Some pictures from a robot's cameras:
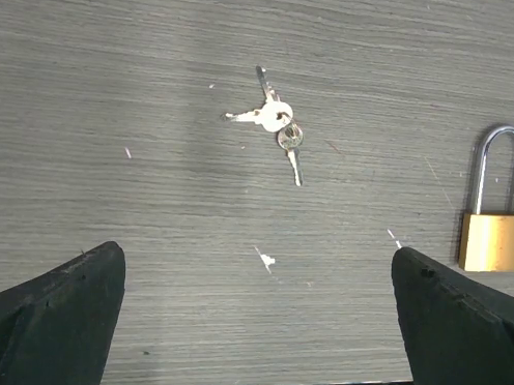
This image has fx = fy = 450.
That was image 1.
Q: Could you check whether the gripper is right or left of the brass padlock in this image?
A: left
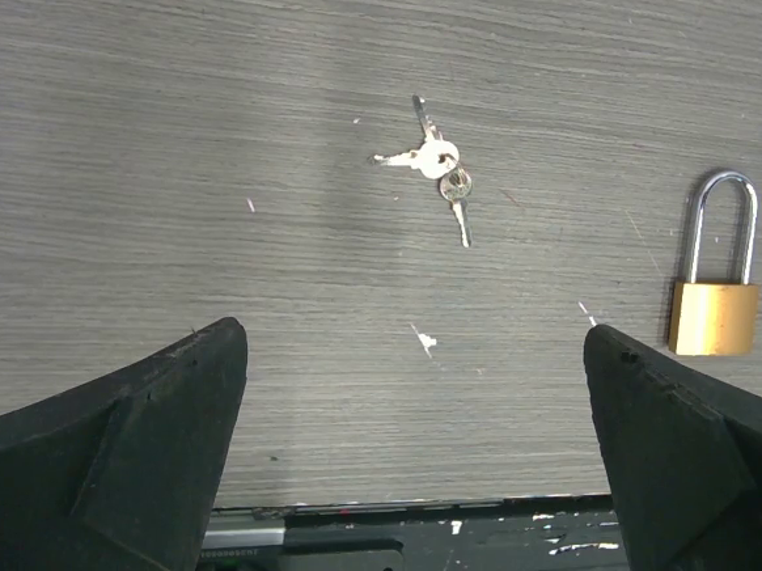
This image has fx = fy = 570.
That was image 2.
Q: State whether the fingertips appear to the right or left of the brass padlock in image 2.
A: left
